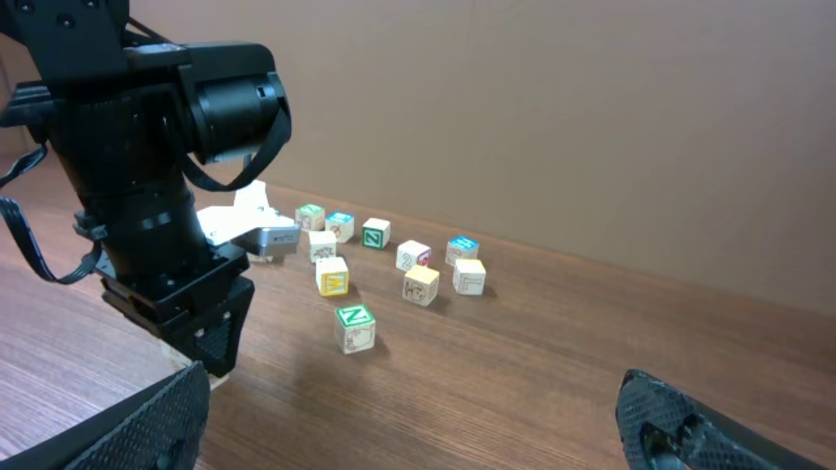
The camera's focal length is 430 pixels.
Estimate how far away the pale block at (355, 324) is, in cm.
38.2
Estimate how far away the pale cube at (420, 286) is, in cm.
46.4
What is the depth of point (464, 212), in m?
0.648
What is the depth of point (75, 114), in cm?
20.5
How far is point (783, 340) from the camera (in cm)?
45.7
